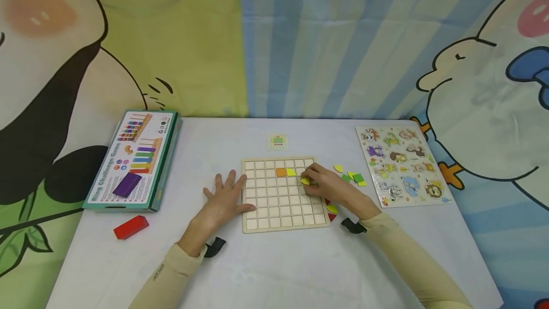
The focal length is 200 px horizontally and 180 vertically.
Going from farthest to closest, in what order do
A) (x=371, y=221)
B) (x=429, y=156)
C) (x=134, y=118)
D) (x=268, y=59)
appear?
(x=429, y=156), (x=134, y=118), (x=268, y=59), (x=371, y=221)

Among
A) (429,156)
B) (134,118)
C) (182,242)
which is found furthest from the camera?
(429,156)

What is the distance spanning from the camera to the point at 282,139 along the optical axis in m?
0.637

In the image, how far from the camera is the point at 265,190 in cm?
55.3

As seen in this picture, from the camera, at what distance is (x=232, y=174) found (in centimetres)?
55.5

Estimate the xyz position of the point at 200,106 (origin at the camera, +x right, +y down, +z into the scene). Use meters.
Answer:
(-0.224, -0.163, 0.617)

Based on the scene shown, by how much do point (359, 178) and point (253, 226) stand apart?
33.8cm

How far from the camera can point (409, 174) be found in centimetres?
61.5

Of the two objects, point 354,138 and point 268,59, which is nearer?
point 268,59

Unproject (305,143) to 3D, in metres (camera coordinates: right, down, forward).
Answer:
(0.098, -0.040, 0.639)

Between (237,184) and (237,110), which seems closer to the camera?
(237,184)

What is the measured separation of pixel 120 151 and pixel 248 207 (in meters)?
0.363

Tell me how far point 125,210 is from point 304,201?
43.0 centimetres

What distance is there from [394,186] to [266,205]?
376 mm

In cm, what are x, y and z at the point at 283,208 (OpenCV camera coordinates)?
(2.3, 15.9, 53.1)

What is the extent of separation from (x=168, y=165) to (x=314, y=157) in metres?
0.411

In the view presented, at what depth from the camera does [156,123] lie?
22.39 inches

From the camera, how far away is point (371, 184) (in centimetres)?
58.7

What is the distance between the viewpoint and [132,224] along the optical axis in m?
0.466

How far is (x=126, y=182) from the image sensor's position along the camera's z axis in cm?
46.7

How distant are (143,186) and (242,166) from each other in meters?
0.243

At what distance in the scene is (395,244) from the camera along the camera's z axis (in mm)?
397
